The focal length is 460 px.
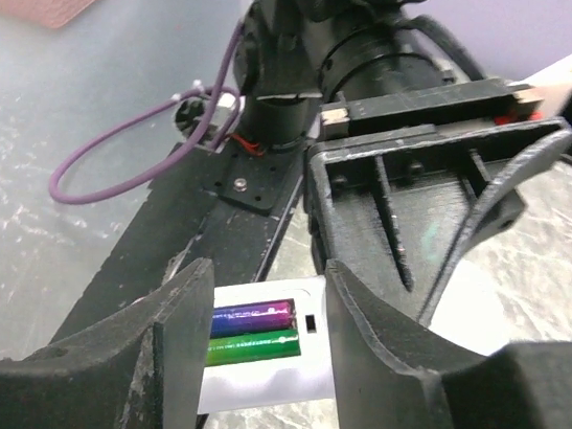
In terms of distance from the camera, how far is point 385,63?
0.673ft

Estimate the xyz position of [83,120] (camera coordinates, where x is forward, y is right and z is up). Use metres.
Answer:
(0.457, -0.206, 0.095)

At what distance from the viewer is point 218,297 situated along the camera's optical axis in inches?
6.63

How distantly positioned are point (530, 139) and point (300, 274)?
0.797 feet

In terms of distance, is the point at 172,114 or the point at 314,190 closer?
the point at 314,190

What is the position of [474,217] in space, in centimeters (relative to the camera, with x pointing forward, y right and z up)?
(16.1, 6.7, -0.1)

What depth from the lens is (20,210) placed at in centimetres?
38.6

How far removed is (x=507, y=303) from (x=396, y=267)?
0.29 meters

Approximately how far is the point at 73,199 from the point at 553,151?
35.7 cm

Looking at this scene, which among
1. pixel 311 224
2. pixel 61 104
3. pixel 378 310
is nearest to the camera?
pixel 378 310

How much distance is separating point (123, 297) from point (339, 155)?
0.824 feet

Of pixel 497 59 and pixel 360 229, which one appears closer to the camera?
pixel 360 229

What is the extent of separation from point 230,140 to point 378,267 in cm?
32.2

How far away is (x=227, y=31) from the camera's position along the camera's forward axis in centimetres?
57.9

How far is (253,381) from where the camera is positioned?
0.510ft

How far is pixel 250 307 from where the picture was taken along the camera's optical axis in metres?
0.16

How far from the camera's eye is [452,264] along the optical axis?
0.16 m

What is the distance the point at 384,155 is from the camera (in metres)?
0.17

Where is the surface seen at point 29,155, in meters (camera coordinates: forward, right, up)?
(0.424, -0.241, 0.056)

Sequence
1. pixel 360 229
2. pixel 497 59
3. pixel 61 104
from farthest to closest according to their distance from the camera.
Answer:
1. pixel 497 59
2. pixel 61 104
3. pixel 360 229

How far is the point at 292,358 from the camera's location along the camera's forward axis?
15.7 centimetres

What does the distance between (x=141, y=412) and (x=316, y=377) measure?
0.09 meters

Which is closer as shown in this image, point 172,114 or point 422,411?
point 422,411
